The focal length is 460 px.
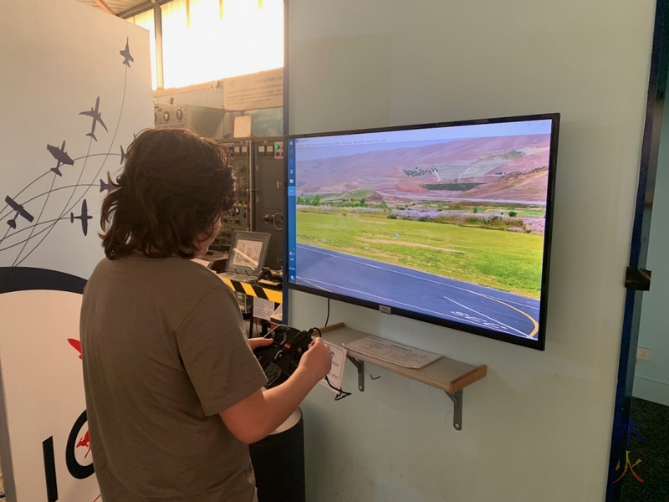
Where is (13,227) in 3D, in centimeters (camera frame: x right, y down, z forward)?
(-102, -7, 145)

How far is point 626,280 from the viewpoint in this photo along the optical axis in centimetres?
112

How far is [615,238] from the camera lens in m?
1.14

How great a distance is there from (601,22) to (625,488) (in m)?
2.06

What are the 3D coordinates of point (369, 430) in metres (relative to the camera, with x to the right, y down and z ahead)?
(0.13, 0.70, 1.78)

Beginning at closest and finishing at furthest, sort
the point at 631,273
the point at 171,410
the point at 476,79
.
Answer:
the point at 171,410, the point at 631,273, the point at 476,79

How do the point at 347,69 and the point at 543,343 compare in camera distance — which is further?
the point at 347,69

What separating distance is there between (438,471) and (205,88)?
3559 millimetres

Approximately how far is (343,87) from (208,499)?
1.38 meters

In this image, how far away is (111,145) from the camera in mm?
1780

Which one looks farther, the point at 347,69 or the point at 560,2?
the point at 347,69

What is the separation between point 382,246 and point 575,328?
0.60 metres

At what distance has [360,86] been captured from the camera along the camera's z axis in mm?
1645

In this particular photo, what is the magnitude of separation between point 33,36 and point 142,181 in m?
0.99

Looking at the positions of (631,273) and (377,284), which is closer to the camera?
(631,273)

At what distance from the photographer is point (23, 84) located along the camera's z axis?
1455 millimetres

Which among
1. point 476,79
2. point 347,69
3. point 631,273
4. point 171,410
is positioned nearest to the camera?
point 171,410

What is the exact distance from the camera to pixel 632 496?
2.05 metres

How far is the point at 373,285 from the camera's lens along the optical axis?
154cm

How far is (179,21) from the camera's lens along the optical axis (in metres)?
4.48

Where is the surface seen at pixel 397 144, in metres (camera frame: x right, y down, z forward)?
(0.19, -0.33, 1.41)

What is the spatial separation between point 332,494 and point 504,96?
1692 mm

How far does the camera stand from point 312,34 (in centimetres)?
178
